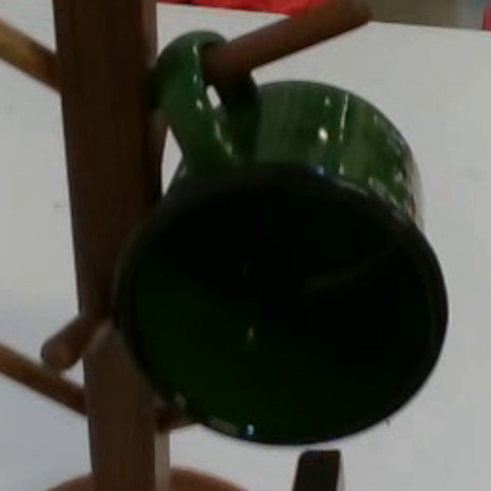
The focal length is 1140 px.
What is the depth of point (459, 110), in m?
0.840
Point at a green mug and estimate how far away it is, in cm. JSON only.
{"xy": [280, 291], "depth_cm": 38.1}
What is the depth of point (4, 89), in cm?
81.0
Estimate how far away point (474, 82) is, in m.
0.872
